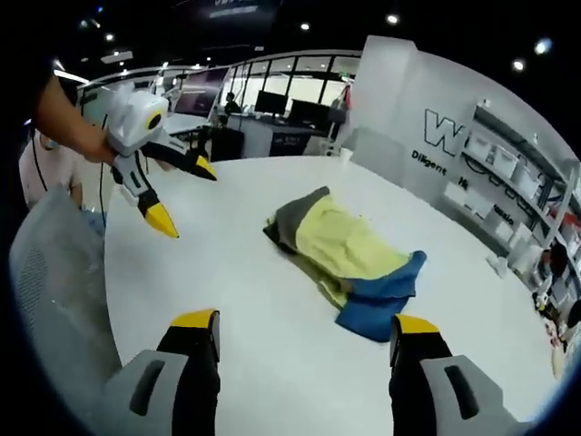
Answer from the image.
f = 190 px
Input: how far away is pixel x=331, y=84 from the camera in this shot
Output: Its depth is about 297.6 cm.
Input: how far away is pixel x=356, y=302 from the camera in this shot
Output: Its depth is about 25.7 cm.
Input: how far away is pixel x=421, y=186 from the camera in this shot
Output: Its depth is about 216.2 cm.
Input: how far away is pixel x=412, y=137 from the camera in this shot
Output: Its depth is about 204.3 cm.
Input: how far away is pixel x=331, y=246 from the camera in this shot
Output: Its depth is about 34.4 cm.
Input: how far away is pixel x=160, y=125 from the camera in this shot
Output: Its depth is about 17.3 cm.
